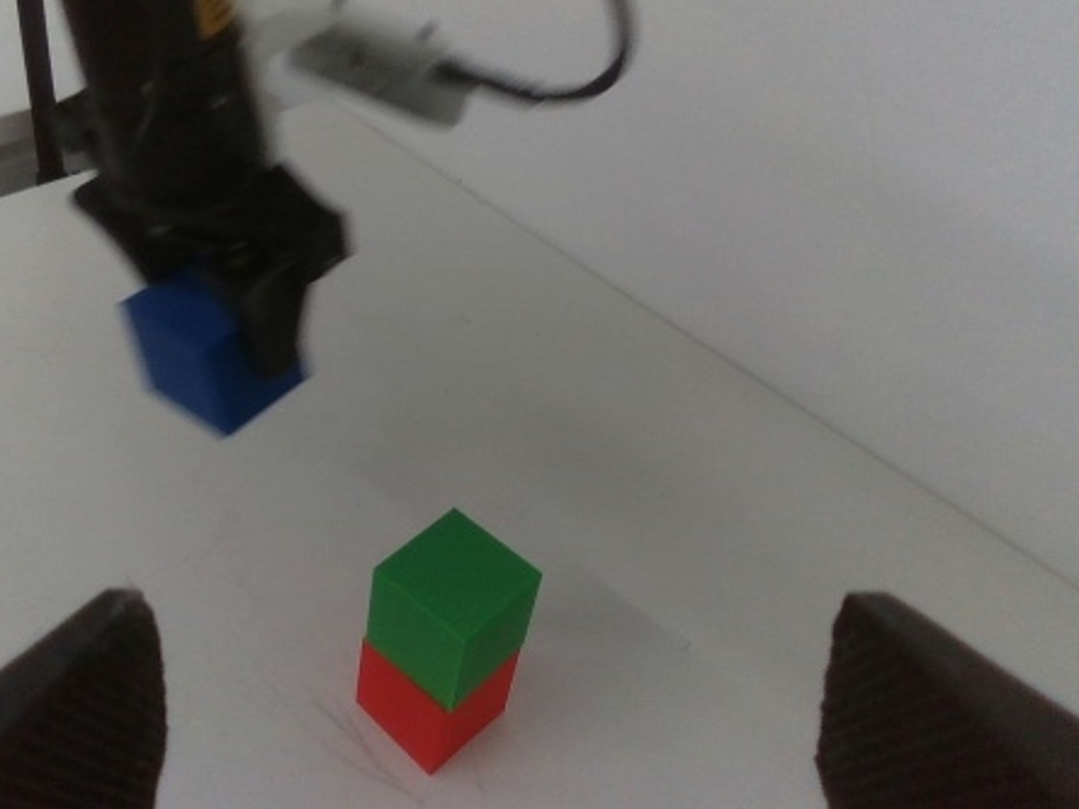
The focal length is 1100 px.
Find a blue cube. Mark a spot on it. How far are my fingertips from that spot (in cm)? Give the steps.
Where the fingertips would meet: at (503, 665), depth ~ 11.9 cm
Blue cube: at (202, 372), depth ~ 40.1 cm
Forward = object depth - fingertip depth = 40.1 - 11.9 = 28.2 cm
Right of the fingertips ~ -9.4 cm
Down from the fingertips ~ -3.2 cm
Straight-line distance = sqrt(forward**2 + right**2 + down**2) = sqrt(28.2**2 + (-9.4)**2 + (-3.2)**2) = 29.9 cm
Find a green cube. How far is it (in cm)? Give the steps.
Pixel: (455, 589)
Edges: (396, 666), (501, 545)
Size in pixels = sqrt((501 - 396)**2 + (666 - 545)**2) = 160 px
Real size ~ 6.9 cm
Distance = focal length * real size / size in pixels = 1100 * 6.9 / 160 = 47.4 cm
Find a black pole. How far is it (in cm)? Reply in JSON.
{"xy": [44, 144], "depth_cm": 83.3}
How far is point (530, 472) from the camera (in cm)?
64.3
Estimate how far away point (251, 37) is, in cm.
41.1
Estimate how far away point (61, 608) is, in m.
0.536
